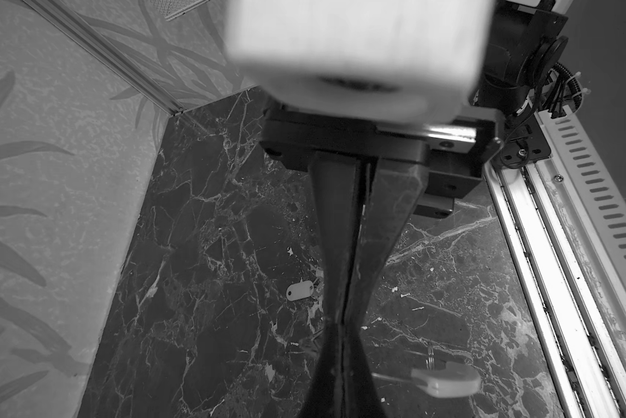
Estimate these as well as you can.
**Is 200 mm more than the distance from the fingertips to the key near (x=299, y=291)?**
no

